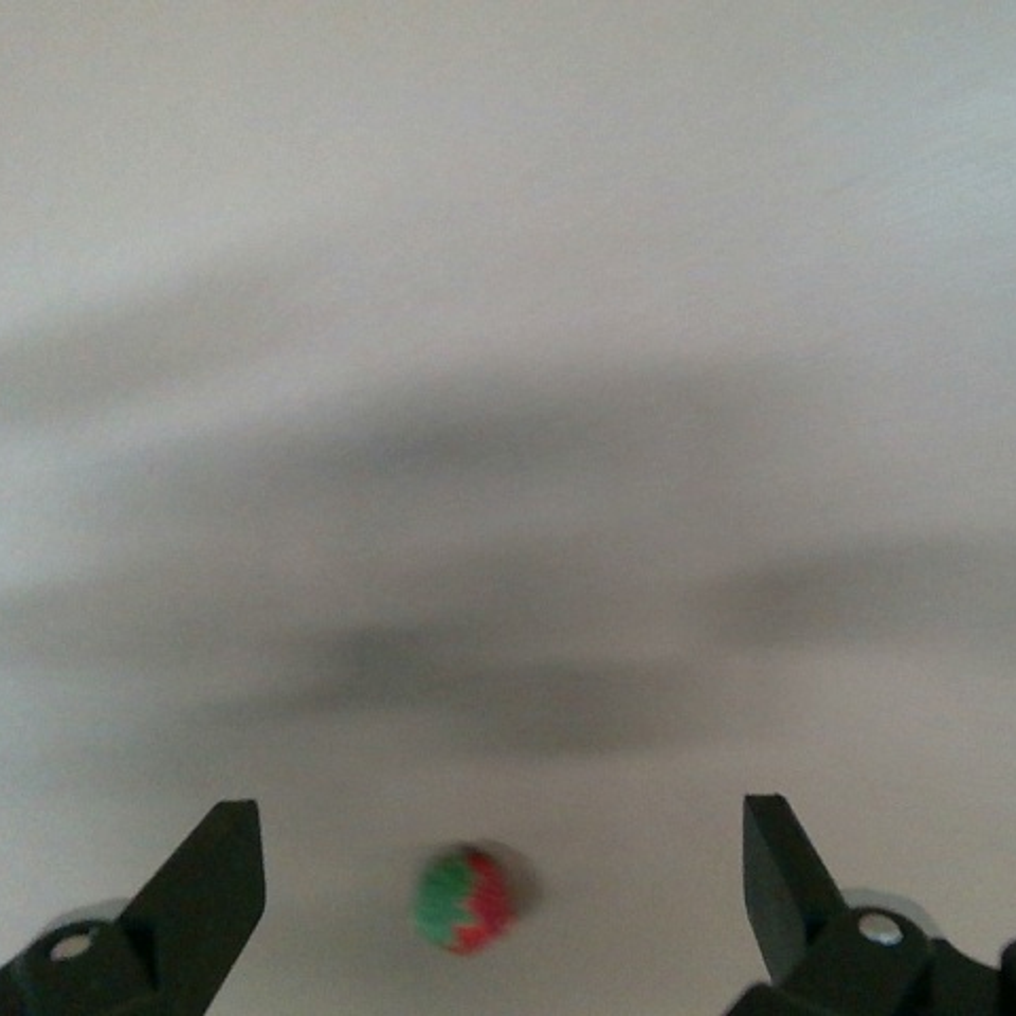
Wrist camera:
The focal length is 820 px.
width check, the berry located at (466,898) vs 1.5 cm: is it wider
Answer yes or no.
Yes.
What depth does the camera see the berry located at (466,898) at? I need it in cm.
Its depth is about 27 cm.
